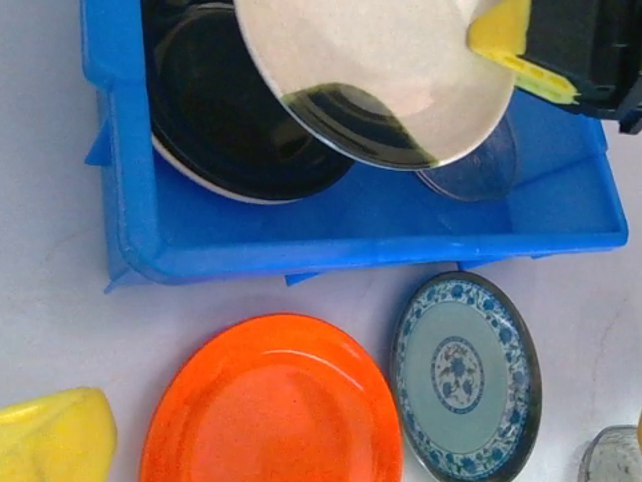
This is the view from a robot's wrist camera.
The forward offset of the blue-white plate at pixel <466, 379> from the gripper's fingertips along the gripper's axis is 0.225 m.
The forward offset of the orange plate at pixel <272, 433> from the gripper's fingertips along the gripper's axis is 0.133 m.
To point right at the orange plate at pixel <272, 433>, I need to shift 0.053 m to the left and 0.153 m down.
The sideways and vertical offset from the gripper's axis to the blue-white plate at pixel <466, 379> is 0.070 m to the right and 0.200 m down.
